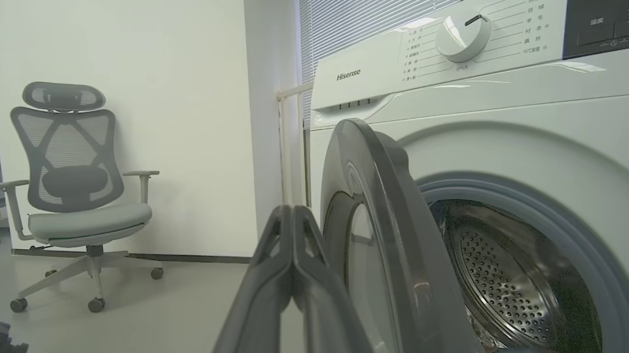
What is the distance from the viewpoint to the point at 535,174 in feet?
1.096

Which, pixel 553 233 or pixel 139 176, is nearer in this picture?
pixel 553 233

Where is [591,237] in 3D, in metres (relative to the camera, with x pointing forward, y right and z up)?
(0.304, 0.249, -0.055)

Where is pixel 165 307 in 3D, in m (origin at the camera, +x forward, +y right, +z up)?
(1.427, -0.700, -0.620)

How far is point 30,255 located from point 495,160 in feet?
10.489

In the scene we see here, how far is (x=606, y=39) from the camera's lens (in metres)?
0.291

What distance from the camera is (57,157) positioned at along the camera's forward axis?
67.63 inches

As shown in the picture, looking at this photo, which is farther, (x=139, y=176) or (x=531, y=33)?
(x=139, y=176)

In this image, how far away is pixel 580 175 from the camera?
30.7cm

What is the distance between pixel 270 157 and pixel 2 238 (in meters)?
2.848

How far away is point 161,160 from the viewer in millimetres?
1962

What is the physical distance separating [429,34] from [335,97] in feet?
0.580

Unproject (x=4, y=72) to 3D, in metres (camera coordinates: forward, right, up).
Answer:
(2.000, -2.146, 0.734)

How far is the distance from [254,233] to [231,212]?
0.191m

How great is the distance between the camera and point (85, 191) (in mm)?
1811

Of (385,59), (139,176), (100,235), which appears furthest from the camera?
(139,176)

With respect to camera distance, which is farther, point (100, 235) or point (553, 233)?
point (100, 235)

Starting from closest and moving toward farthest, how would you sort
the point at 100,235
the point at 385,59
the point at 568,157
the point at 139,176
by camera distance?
the point at 568,157 → the point at 385,59 → the point at 100,235 → the point at 139,176

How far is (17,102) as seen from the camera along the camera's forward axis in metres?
2.012

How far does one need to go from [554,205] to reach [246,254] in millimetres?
1830

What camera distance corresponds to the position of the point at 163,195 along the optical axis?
78.22 inches

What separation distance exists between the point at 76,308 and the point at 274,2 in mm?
2168

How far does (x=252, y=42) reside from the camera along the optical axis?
1.935 m
